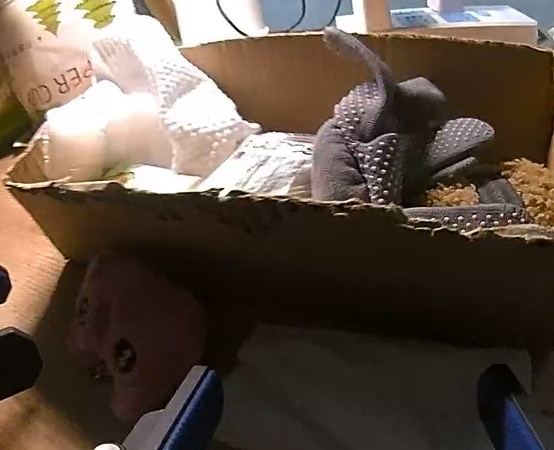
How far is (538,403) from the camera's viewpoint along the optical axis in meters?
0.112

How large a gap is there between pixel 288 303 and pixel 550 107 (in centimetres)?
15.5

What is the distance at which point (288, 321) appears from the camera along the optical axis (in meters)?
0.159

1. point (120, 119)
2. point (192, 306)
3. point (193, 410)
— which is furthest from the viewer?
point (120, 119)

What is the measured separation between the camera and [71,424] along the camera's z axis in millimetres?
151

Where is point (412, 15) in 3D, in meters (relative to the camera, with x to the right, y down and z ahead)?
(0.120, -0.202, 0.349)

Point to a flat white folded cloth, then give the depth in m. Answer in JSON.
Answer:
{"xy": [376, 411], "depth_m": 0.123}

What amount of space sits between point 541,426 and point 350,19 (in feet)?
1.244

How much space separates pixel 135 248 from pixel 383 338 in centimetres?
10.4

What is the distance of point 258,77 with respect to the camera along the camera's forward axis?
235 mm

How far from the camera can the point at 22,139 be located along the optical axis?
39.2 centimetres

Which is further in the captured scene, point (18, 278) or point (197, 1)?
point (197, 1)

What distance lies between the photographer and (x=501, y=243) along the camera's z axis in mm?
90

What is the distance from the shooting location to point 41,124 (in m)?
0.386

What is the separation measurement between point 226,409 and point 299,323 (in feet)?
0.142

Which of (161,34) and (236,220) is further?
(161,34)

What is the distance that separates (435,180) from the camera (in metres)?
0.146

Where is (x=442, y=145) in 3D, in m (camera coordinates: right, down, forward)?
(0.064, -0.032, 0.154)
